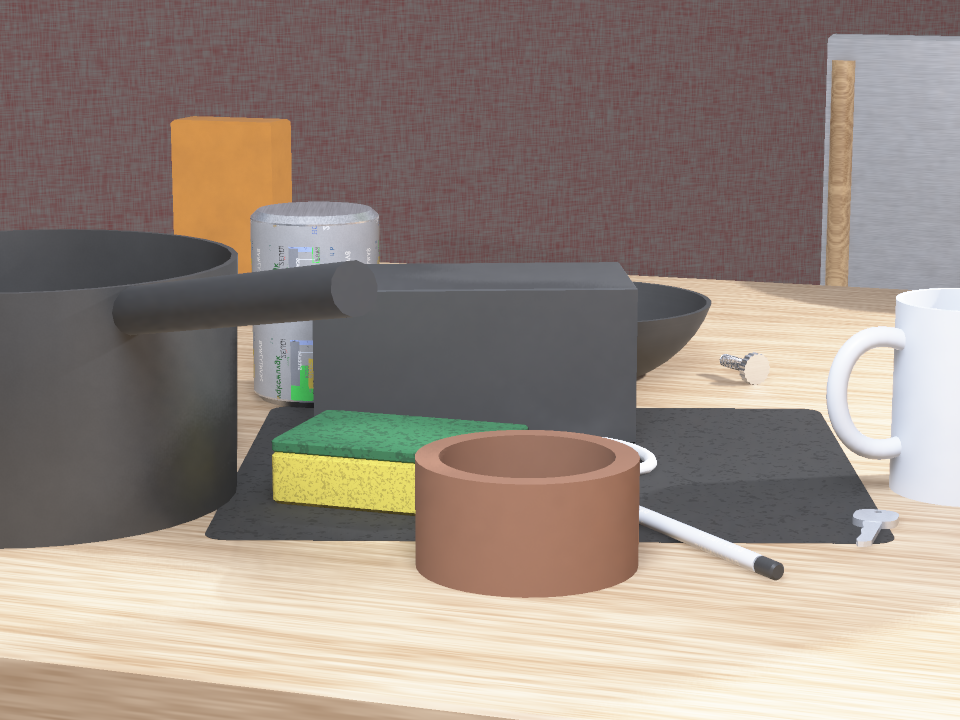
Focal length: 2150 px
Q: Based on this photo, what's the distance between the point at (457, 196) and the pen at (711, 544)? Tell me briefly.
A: They're about 402.7 cm apart.
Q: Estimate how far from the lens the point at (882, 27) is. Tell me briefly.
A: Approximately 528.5 cm.
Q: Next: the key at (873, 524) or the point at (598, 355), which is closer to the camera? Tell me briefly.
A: Going with the key at (873, 524).
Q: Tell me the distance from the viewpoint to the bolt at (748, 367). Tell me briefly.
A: Estimated at 128.6 cm.
